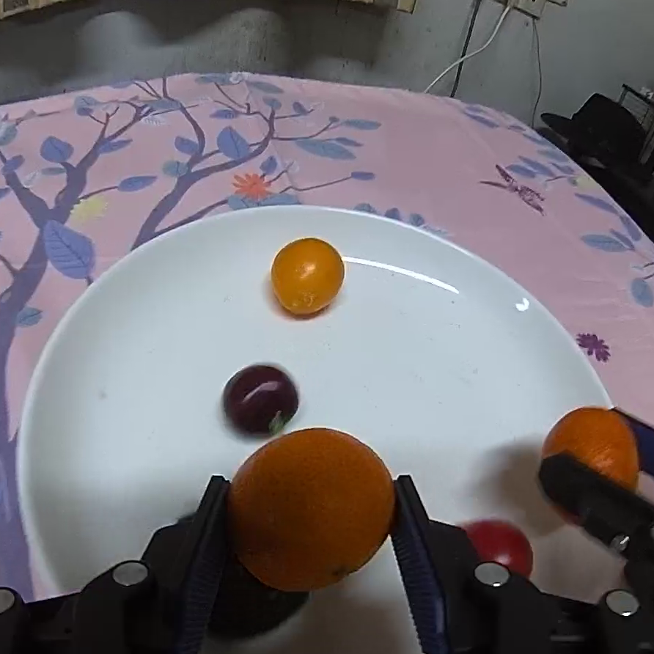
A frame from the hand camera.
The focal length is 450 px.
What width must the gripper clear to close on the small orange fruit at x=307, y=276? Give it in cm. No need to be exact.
I'd put it at 4 cm.
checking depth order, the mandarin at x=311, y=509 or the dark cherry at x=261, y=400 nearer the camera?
the mandarin
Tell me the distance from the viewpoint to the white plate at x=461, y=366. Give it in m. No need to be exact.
Maybe 0.22 m.
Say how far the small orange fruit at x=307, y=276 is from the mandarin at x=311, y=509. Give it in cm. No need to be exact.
approx 13 cm
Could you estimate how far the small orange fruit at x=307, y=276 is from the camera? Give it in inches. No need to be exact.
Somewhere near 8 in.
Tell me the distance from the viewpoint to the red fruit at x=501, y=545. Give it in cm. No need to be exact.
I'd estimate 14 cm.
